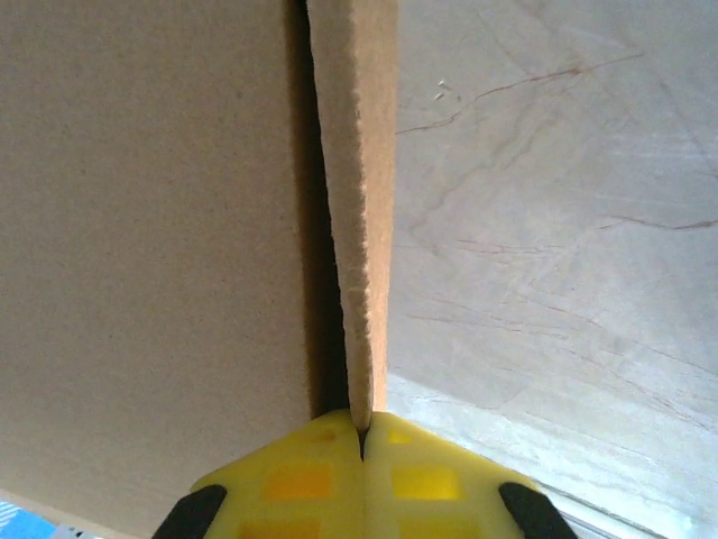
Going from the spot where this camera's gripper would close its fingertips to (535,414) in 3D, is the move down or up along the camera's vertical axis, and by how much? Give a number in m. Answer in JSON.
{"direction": "down", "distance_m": 0.042}

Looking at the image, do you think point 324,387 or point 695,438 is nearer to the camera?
point 324,387

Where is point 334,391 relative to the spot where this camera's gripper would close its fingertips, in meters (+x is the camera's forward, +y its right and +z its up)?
(0.006, -0.006, 0.008)

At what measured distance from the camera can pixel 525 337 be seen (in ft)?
0.626

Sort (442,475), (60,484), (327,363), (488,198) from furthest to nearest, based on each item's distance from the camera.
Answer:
(60,484) → (488,198) → (327,363) → (442,475)

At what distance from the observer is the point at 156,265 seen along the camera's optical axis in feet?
0.307

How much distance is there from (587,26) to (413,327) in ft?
0.539

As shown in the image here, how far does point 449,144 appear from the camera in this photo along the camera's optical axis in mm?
141

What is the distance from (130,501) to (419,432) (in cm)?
12.6

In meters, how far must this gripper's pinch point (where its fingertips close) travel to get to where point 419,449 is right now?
0.022

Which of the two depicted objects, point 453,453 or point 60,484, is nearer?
point 453,453

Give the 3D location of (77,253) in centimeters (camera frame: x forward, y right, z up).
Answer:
(10.1, -6.4, 0.4)

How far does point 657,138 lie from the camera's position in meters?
0.106

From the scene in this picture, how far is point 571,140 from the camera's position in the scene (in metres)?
0.118

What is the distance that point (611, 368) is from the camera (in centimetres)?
17.6

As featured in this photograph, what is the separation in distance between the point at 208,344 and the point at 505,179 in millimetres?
100

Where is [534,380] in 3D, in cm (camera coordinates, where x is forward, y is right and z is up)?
(21.1, 8.7, -5.2)

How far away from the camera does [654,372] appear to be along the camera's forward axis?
6.44 inches

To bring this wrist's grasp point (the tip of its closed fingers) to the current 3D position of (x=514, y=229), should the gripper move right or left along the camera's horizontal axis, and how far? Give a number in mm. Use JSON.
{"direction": "right", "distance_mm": 54}

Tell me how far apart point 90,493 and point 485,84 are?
0.194 metres

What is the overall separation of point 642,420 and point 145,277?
20.3 centimetres

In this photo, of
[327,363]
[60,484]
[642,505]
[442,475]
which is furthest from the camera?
[642,505]

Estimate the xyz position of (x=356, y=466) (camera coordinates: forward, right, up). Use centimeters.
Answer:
(6.9, 0.0, -3.1)

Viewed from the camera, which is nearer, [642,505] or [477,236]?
[477,236]

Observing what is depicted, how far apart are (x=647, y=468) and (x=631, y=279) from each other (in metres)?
0.132

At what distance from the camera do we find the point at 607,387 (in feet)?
0.607

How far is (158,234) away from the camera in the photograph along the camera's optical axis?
0.293ft
